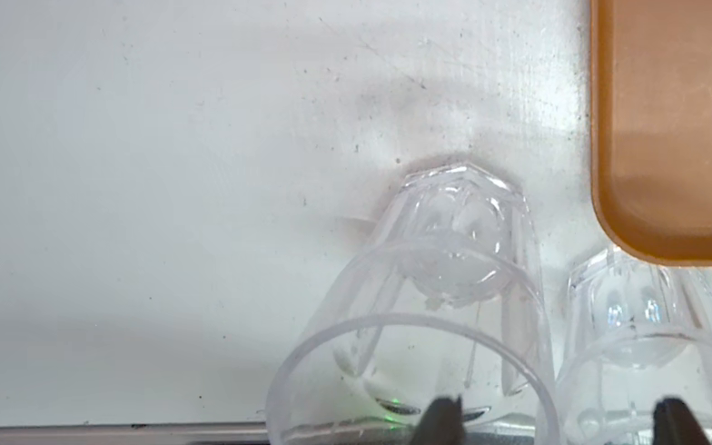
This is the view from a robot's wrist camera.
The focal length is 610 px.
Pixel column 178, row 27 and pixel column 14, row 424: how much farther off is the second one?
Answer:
5.8 inches.
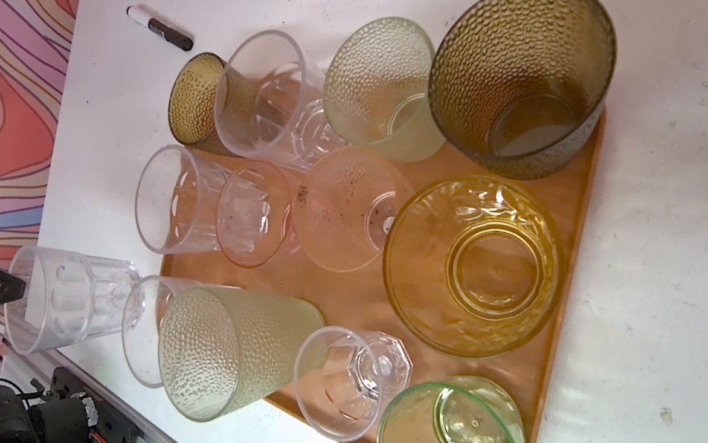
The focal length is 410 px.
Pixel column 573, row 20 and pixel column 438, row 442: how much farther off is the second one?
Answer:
3.0 inches.
